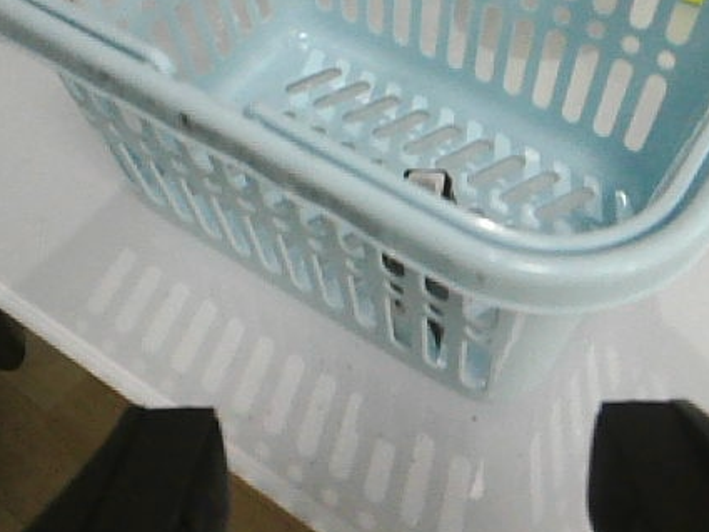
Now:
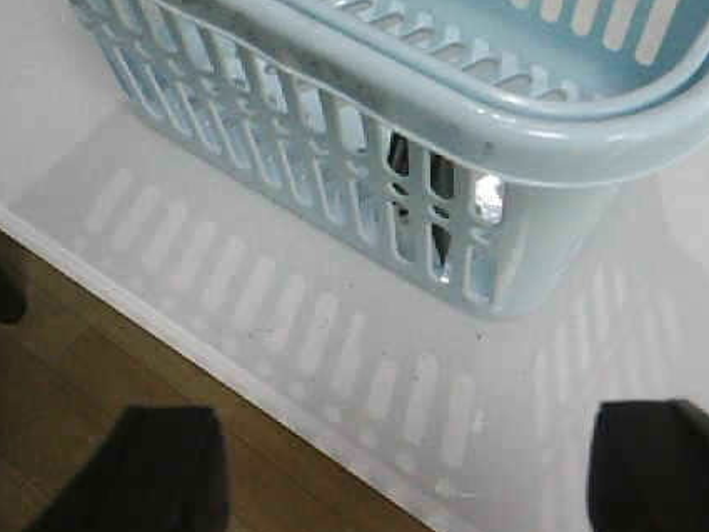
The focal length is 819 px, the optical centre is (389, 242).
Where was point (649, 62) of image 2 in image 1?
[638, 149]
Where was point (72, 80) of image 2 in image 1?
[78, 160]
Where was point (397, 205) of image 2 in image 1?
[394, 299]
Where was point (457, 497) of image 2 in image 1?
out of view
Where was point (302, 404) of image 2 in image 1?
[300, 486]
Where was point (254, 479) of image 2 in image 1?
[251, 528]
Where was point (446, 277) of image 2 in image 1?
[442, 361]
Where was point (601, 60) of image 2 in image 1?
[591, 144]
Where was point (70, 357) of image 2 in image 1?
[68, 404]
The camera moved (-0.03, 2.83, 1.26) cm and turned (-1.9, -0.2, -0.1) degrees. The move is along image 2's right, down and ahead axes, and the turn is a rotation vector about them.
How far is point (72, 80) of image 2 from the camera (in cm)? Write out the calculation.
Match in image 1: (78, 160)
Lens distortion: small
With the camera's turn undone = (78, 160) rotated by (1.9, 0.2, 0.1) degrees = (80, 132)
Disparity in y = 132 − 80 = 52 px
Pixels from centre = 132 − 242 = -110 px
Depth = (focal length × move down − pixels from centre × move ahead) / disparity = (819 × 2.83 − (-110) × 1.26) / 52 = (2317.77 − (-138.6)) / 52 = 2456.37 / 52 = 47.2 cm
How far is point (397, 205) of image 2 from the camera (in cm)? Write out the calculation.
Match in image 1: (394, 299)
Lens distortion: small
With the camera's turn undone = (394, 299) rotated by (1.9, 0.2, 0.1) degrees = (397, 272)
Disparity in y = 272 − 205 = 67 px
Pixels from centre = 272 − 242 = 30 px
Depth = (focal length × move down − pixels from centre × move ahead) / disparity = (819 × 2.83 − 30 × 1.26) / 67 = (2317.77 − 37.8) / 67 = 2279.97 / 67 = 34.0 cm
